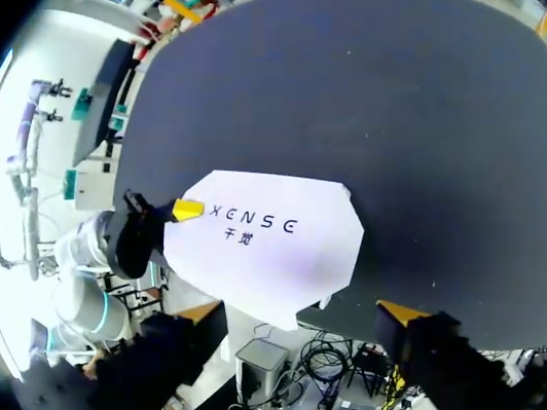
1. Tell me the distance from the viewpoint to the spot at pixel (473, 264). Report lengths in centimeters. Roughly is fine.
17 centimeters
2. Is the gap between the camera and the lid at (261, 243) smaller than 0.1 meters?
No
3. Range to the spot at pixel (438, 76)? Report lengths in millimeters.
198 millimeters
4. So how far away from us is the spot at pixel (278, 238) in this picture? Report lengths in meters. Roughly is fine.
0.22 meters
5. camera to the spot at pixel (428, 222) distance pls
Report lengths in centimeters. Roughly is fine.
21 centimeters
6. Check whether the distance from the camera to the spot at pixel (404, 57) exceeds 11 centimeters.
Yes
